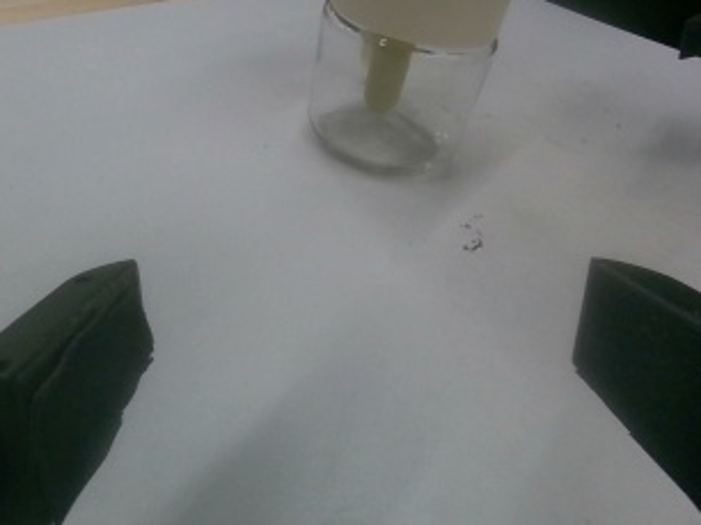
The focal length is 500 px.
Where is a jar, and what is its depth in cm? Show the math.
Position in the image: (404, 88)
Endpoints: (317, 54), (485, 80)
Apparent size = sqrt((485 - 317)^2 + (80 - 54)^2) = 170 px
Real size: about 7.9 cm
Distance from the camera = focal length * real size / apparent size = 500 * 7.9 / 170 = 23.2 cm
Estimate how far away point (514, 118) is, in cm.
32.7
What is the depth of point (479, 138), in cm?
30.0
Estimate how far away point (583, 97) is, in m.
0.370
